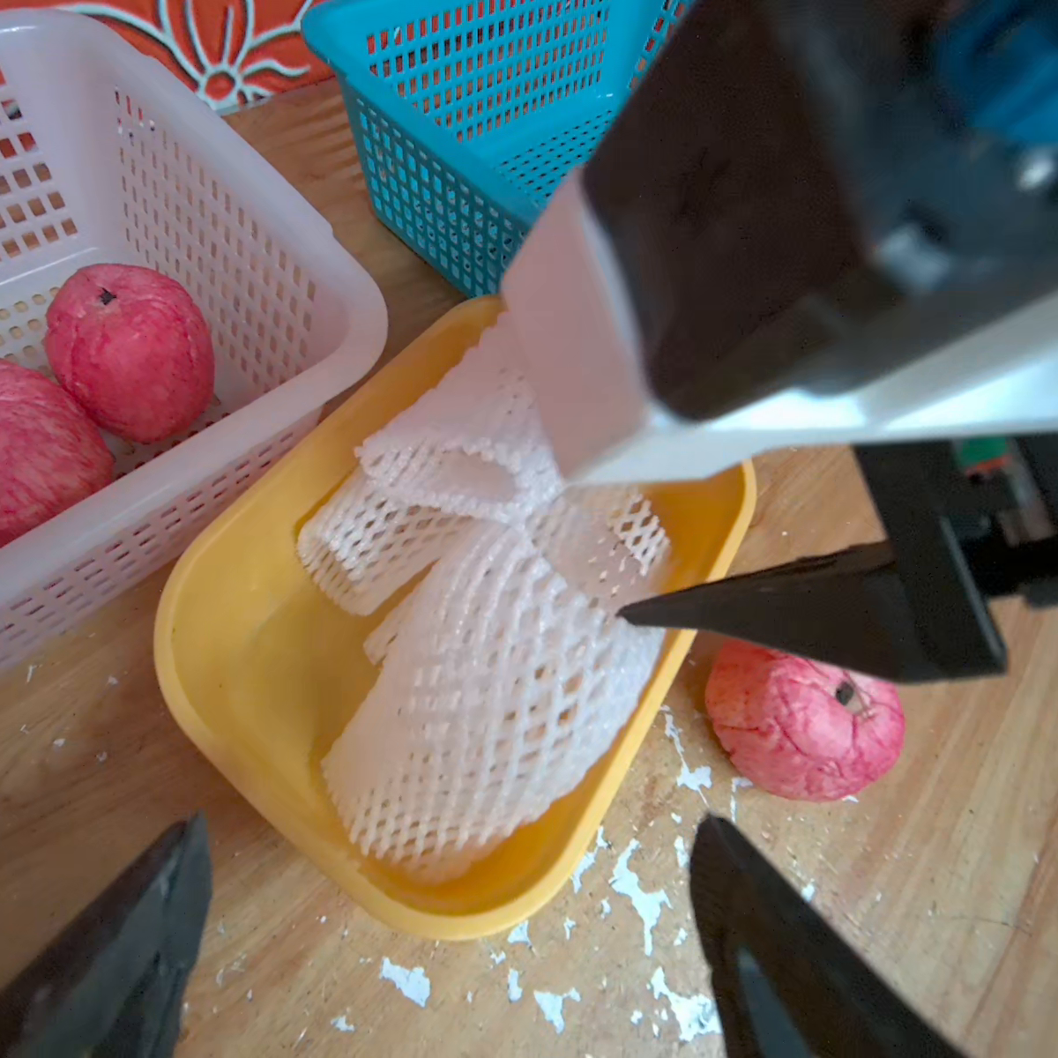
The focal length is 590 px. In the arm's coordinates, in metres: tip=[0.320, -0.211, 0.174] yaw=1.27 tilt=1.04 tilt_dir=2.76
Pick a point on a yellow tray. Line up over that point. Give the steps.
Yellow tray: pixel (267, 677)
Going straight down, the gripper lands at: (404, 879)
Offset right in the image ≈ -0.060 m
Offset up in the image ≈ 0.071 m
Image right, in the arm's axes = (cos(yaw), sin(yaw)) = (cos(1.27), sin(1.27)) = (0.296, 0.955)
Image up, in the arm's axes = (-sin(yaw), cos(yaw)) = (-0.955, 0.296)
Move = offset right × image right + offset up × image up = -0.060 × (0.296, 0.955) + 0.071 × (-0.955, 0.296) = (-0.086, -0.036) m
Target = tip + move = (0.320, -0.211) + (-0.086, -0.036) = (0.234, -0.247) m
Length of the move = √((-0.086)² + (-0.036)²) = 0.093 m
Lined up before the move (within 0.02 m)? 0.093 ≥ 0.02, so no
